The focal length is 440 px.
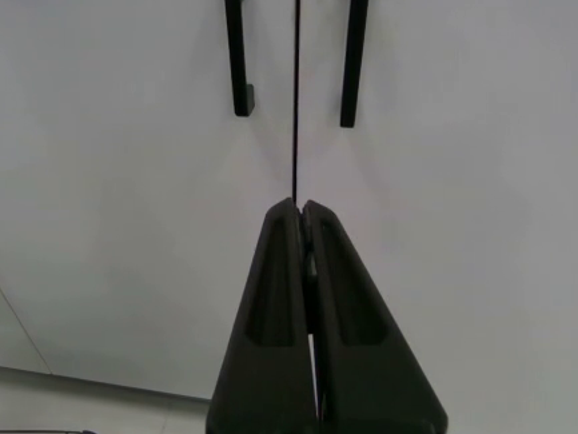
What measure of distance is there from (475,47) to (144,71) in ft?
0.755

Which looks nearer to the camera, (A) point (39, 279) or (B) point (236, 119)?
(B) point (236, 119)

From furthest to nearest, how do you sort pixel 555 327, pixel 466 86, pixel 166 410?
pixel 166 410, pixel 555 327, pixel 466 86

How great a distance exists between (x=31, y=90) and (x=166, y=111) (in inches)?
4.62

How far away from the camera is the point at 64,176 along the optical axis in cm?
39.9

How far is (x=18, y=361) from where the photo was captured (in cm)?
64.4

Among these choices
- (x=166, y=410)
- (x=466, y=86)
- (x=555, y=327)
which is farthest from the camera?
(x=166, y=410)

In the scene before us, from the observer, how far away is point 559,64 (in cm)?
27.5

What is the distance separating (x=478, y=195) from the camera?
34.0cm

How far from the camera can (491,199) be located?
13.40 inches

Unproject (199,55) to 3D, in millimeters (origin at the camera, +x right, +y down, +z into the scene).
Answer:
(-64, -115, 307)

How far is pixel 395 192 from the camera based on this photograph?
0.349 metres

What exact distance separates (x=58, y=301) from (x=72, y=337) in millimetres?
76

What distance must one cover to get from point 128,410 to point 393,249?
0.561 meters

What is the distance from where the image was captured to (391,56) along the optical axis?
286 millimetres

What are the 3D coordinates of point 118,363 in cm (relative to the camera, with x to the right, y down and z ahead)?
(-24.3, 21.0, 59.7)

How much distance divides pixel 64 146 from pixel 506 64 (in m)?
0.354

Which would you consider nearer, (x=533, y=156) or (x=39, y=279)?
(x=533, y=156)

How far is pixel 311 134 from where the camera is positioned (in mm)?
328

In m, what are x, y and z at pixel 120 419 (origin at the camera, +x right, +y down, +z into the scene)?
(-0.277, 0.336, 0.688)

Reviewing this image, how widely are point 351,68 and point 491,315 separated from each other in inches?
11.27

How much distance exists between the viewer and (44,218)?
17.22 inches

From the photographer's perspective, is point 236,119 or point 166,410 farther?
point 166,410
